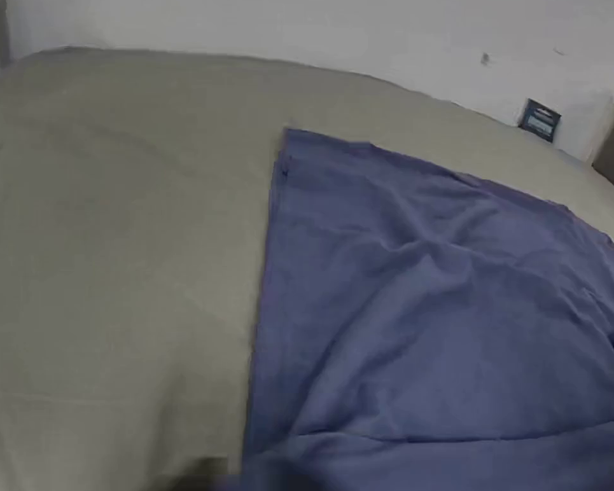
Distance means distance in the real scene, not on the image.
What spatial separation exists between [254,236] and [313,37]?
36.93 inches

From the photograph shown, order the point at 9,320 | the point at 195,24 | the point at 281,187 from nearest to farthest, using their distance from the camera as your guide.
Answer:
1. the point at 9,320
2. the point at 281,187
3. the point at 195,24

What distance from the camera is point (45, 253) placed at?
0.24 metres

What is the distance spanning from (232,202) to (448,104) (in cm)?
92.8

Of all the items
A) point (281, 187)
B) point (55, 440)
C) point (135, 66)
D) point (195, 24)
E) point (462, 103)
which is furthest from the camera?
point (462, 103)

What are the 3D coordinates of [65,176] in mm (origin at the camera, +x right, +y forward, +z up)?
(-250, 325, 85)

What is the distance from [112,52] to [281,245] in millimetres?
959

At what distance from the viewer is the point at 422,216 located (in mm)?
386

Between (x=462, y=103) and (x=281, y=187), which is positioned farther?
(x=462, y=103)

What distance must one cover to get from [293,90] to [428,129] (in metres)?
0.28

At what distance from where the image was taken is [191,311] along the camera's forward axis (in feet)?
0.76

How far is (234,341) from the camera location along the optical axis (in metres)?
0.22

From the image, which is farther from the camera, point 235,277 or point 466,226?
point 466,226

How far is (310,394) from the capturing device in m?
0.21

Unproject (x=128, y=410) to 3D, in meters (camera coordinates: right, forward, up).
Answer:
(-0.100, 0.170, -0.091)

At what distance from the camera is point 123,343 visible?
0.662 ft

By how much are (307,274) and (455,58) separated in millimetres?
1105

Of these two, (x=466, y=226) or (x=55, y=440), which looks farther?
(x=466, y=226)

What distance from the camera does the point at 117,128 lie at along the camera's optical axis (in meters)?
0.42

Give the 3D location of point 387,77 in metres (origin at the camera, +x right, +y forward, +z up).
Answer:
(0.267, 1.078, 0.539)

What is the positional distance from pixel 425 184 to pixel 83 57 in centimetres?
92.4

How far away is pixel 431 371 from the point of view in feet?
0.79

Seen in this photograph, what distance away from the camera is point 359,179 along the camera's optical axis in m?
0.41
